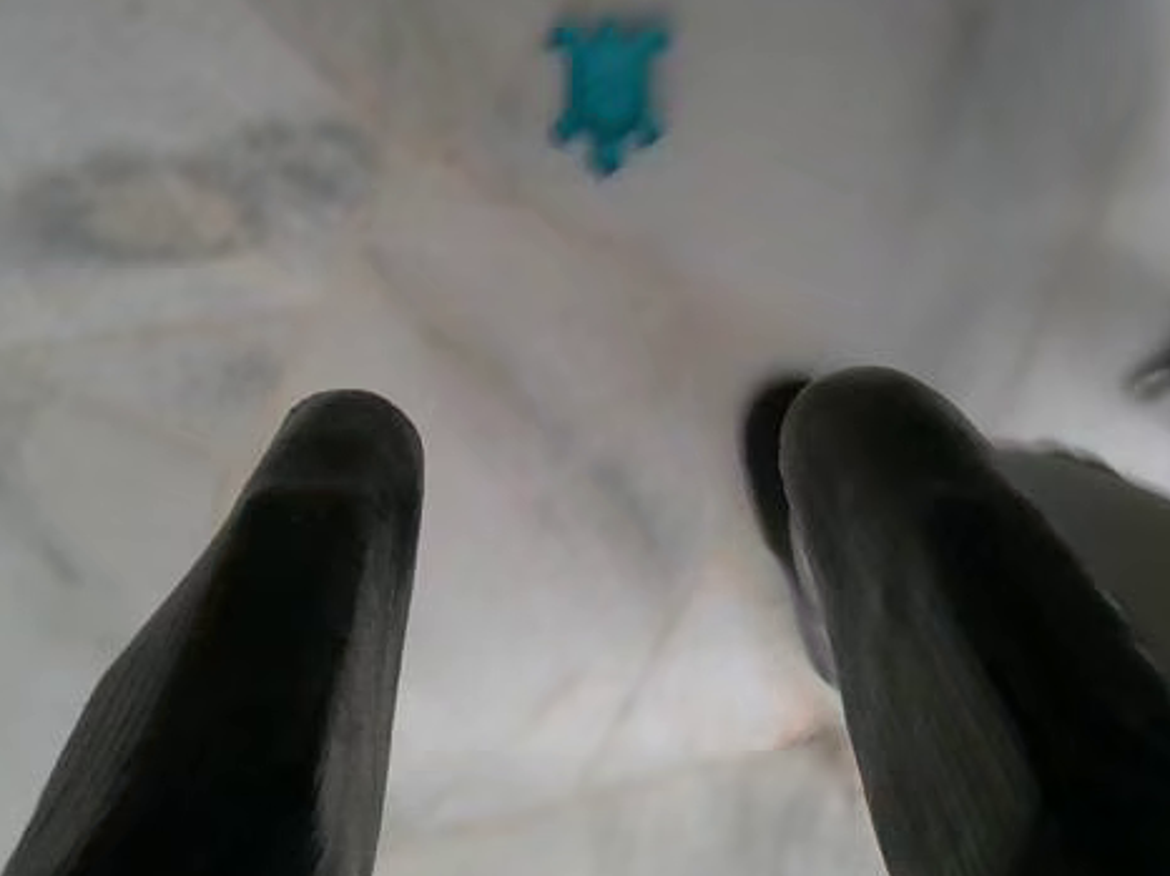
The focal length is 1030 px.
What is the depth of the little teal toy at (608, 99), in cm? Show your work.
Real size ≈ 9.2 cm
Edges: (608, 16), (608, 174)
Size in the image = 174 - 16 = 158 px
Distance from the camera = focal length · real size / size in the image = 1030 · 9.2 / 158 = 60.0 cm
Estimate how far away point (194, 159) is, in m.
0.661
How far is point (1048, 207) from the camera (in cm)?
59.2
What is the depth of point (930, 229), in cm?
60.1
